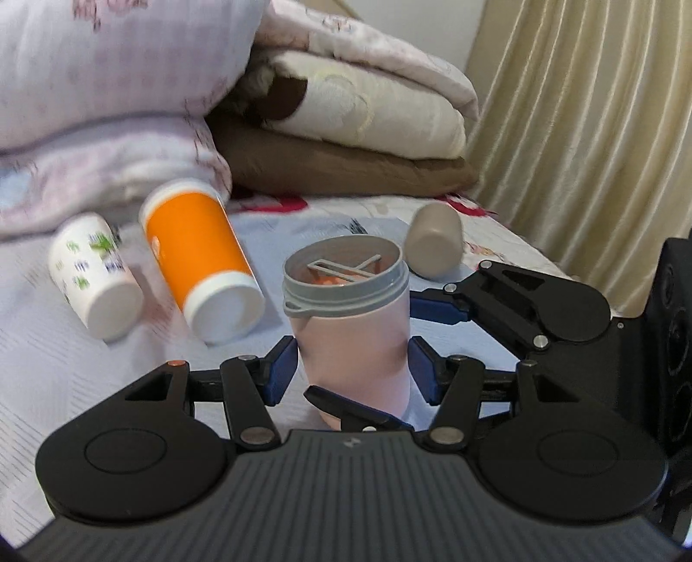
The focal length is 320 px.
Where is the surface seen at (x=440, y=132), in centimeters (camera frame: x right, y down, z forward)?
(19.7, -29.1, 63.8)

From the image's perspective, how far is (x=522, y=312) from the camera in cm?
15.2

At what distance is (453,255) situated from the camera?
36.9cm

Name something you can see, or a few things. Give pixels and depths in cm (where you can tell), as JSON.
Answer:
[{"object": "curtain", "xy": [583, 130], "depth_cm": 78.3}, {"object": "pink cup", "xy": [354, 342], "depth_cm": 13.5}, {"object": "beige cap-like cup", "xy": [435, 246], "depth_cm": 37.0}, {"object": "bed sheet", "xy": [64, 367]}, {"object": "small white printed cup", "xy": [95, 278], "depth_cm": 16.7}, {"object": "orange cup", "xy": [201, 264], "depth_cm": 20.9}]

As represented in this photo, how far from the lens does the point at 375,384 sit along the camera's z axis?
0.476ft

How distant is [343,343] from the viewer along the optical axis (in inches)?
5.31

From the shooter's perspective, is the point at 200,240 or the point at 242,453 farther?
the point at 200,240

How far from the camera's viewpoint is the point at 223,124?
0.49 meters

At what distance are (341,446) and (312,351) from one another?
0.09 metres

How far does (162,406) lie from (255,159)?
456mm

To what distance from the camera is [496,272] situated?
0.561 ft

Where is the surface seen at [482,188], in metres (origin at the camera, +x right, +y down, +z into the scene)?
(0.545, -0.322, 1.226)

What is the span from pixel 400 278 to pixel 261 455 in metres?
0.10

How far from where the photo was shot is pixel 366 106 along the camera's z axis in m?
0.51

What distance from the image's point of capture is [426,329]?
313 millimetres

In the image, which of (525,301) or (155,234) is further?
(155,234)

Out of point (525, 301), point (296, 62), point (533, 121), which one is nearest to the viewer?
point (525, 301)

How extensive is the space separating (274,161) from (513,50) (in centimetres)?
112.0
